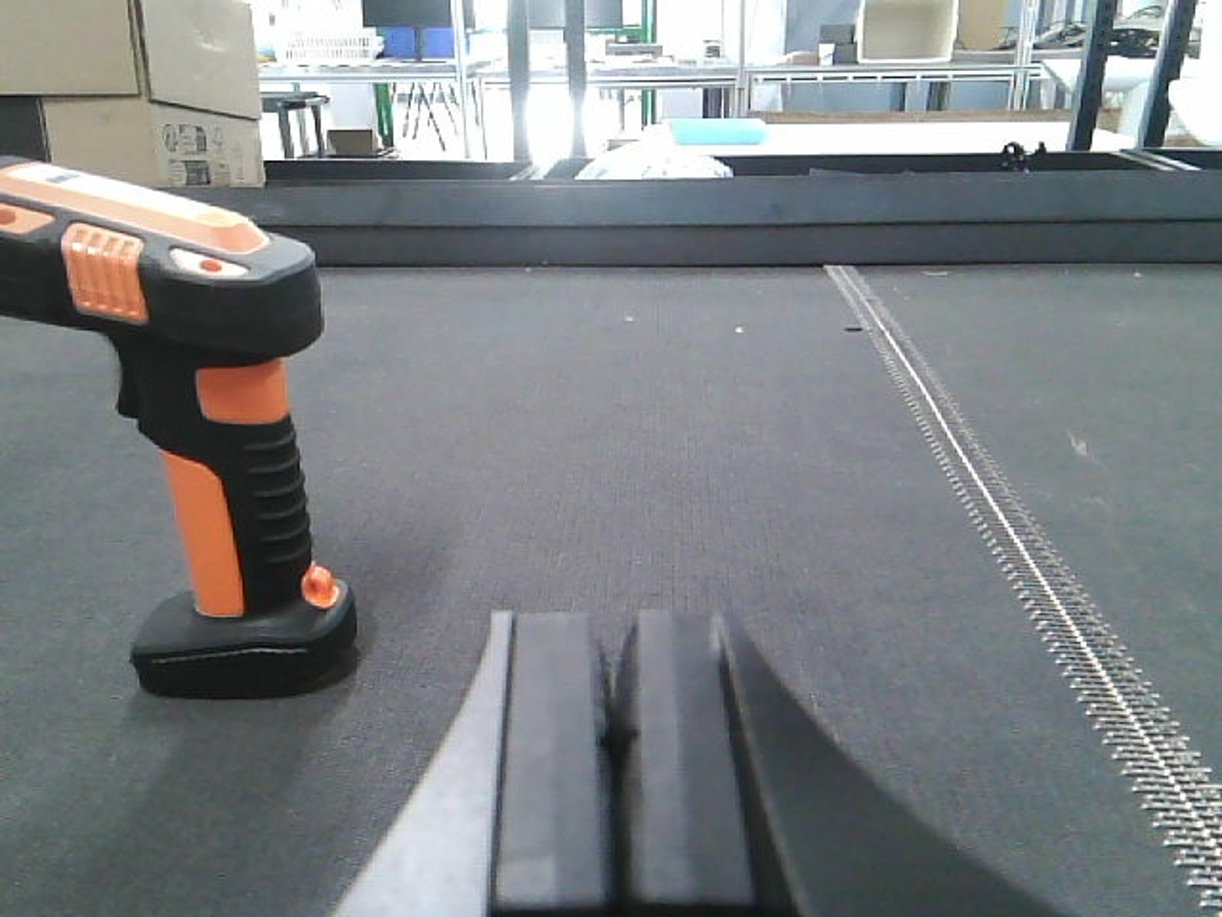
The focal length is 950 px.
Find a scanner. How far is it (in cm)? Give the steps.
Position in the image: (191, 421)
Endpoints: (148, 188), (204, 696)
Apparent size = √((204 − 148)² + (696 − 188)²) = 511 px
True size ≈ 17.6 cm
Distance = focal length × true size / apparent size = 950 × 17.6 / 511 = 32.7 cm
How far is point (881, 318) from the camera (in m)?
0.758
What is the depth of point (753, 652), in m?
0.103
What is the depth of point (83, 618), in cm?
39.7
